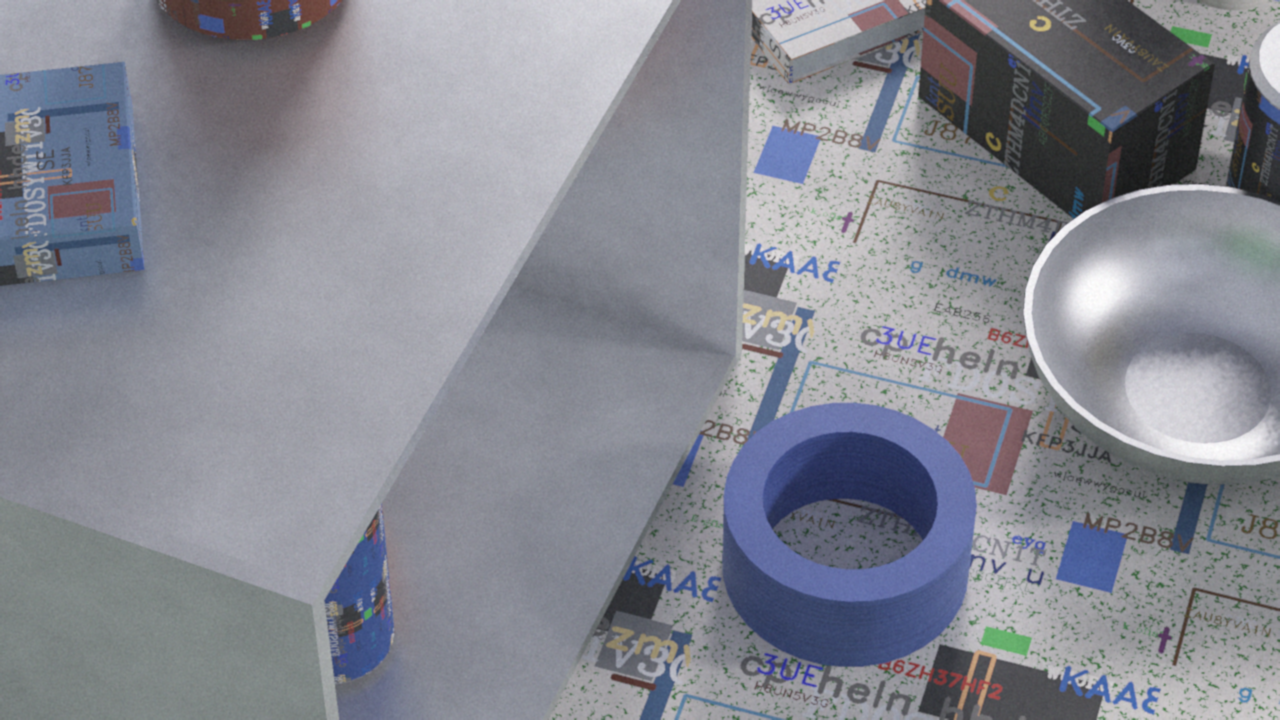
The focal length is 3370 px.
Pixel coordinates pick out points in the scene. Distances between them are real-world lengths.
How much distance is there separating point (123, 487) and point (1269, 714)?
0.550 meters

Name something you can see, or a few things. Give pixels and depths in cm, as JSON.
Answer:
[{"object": "bowl", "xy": [1167, 330], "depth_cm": 158.2}]

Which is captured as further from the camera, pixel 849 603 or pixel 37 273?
pixel 849 603

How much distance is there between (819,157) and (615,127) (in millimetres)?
202

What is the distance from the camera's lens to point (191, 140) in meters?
1.248

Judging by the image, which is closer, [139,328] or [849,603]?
[139,328]

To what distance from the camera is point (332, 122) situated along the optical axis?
1.254 m

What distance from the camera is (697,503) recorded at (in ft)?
4.992

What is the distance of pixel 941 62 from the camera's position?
165.4 cm

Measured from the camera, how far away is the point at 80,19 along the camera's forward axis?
1290 mm

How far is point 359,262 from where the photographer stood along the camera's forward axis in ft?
3.964

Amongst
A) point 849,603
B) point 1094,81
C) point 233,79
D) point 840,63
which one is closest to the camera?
point 233,79

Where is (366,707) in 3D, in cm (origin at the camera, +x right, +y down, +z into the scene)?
(-11.7, 14.8, 144.1)

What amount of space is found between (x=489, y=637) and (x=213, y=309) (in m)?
0.316

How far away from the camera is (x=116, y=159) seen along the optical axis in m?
1.207

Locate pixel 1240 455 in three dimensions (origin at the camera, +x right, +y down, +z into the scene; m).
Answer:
(0.273, 0.043, 1.532)

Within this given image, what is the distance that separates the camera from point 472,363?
1.566 metres

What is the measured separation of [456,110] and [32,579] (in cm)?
23.8
